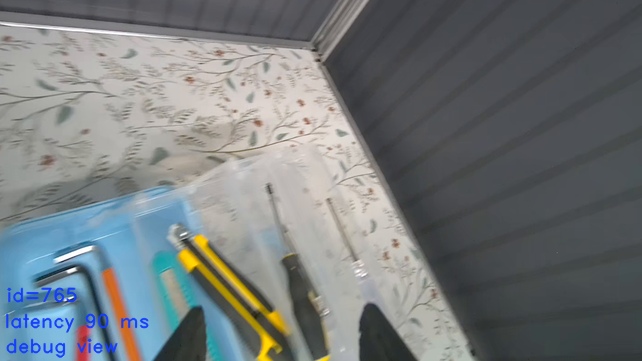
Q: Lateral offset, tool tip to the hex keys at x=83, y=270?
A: Left 19.5 cm
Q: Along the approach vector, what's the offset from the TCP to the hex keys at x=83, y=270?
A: About 16.3 cm
